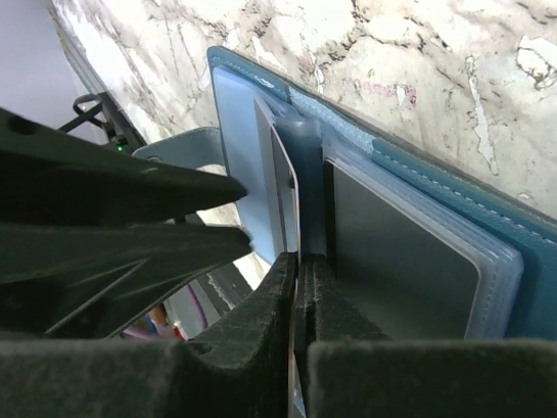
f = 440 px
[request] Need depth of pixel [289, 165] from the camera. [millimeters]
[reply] 144 millimeters.
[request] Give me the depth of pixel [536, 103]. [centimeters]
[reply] 7.2 centimeters.
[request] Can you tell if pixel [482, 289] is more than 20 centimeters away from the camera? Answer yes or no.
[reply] No.
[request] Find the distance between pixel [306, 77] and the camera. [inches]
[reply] 5.2 inches.
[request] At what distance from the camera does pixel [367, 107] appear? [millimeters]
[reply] 114 millimeters.
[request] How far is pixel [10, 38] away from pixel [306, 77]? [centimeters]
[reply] 60.1 centimeters.
